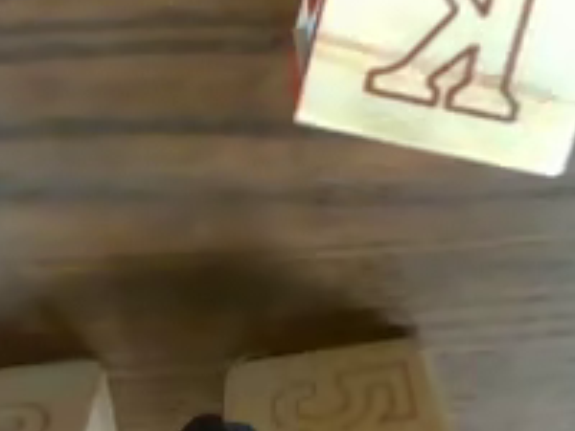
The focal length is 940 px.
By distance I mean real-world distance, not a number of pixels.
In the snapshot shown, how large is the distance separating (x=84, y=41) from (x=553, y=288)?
0.251ft

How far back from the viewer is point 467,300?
0.14 m

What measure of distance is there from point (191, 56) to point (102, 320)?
42 millimetres

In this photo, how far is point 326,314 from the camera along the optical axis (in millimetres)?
141

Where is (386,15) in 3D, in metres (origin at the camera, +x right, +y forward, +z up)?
(0.010, 0.093, 0.020)

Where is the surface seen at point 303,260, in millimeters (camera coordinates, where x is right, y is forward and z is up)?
(3, 137, -6)

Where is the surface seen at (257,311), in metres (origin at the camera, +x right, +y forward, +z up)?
(-0.004, 0.141, -0.014)

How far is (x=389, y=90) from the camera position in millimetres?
96

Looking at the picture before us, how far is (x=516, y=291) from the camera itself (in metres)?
0.14

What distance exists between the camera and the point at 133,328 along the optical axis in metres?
0.14

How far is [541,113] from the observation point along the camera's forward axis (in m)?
0.10

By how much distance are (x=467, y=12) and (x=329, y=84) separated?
0.02 meters

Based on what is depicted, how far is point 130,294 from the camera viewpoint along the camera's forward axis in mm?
139

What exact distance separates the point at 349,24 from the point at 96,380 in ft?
0.23

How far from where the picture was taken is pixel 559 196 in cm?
13.4

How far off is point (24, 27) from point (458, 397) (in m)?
0.08

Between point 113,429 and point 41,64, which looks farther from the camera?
point 113,429

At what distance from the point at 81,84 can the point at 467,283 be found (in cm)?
6.2

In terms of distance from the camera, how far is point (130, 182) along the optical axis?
0.434ft
